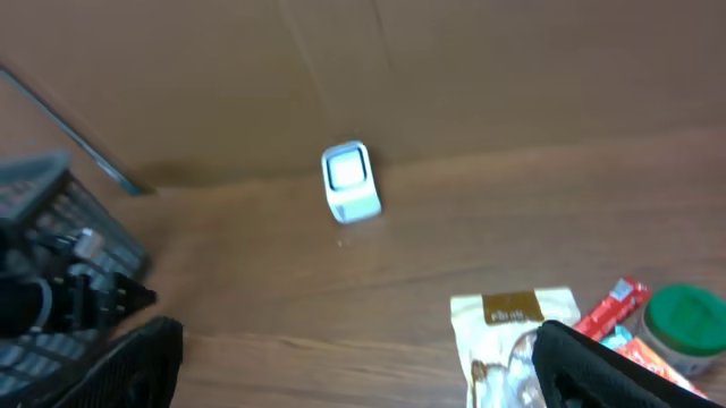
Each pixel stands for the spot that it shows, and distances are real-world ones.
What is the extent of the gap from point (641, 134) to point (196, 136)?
87.7 cm

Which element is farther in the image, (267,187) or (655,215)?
(267,187)

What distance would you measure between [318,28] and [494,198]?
0.401m

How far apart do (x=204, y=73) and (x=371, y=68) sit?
1.071ft

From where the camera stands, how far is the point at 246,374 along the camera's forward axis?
1.821 ft

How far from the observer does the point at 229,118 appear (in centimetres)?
77.4

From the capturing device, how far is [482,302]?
0.507m

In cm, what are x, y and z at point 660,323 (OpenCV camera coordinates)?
(29.3, 11.8, 35.4)

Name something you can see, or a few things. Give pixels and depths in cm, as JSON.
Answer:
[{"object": "plain tan wall", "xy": [477, 78], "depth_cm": 59.6}]

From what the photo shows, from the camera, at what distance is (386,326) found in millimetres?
533

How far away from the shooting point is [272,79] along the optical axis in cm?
67.8

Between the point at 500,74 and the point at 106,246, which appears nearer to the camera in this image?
the point at 500,74

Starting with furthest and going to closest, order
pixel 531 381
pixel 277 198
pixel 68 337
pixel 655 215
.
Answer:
pixel 277 198, pixel 68 337, pixel 655 215, pixel 531 381

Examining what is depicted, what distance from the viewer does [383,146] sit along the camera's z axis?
2.447 feet

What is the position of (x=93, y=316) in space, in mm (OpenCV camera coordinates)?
(-334, 144, 457)

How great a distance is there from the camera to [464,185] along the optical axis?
2.182 feet

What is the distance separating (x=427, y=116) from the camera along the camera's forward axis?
670 mm

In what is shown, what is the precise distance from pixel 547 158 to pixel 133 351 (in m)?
0.687
